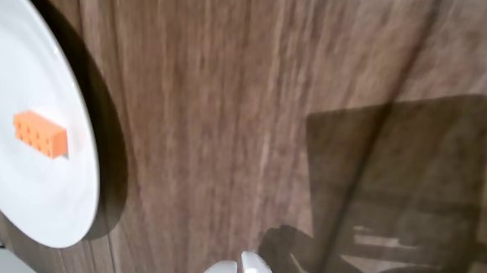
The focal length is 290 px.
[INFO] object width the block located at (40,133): 0.019 m
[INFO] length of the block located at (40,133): 0.038 m
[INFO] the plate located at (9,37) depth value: 0.187 m
